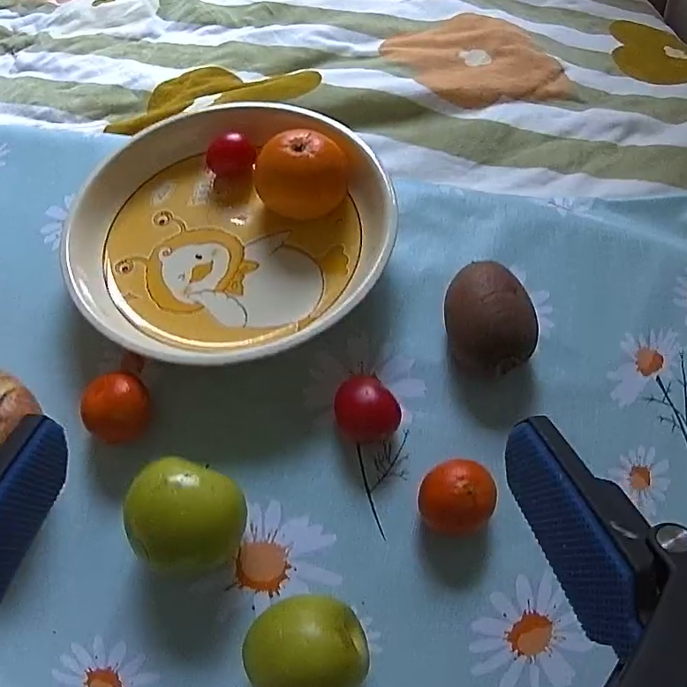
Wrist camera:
> I need the width of the cherry tomato seen at column 366, row 407.
roughly 3 cm
> So which is further, the cherry tomato seen at column 366, row 407 or the floral striped quilt seen at column 502, row 68?
the floral striped quilt
> Of the cream plate seen at column 179, row 268 and the green apple seen at column 306, row 650, which one is farther from the camera?
the cream plate
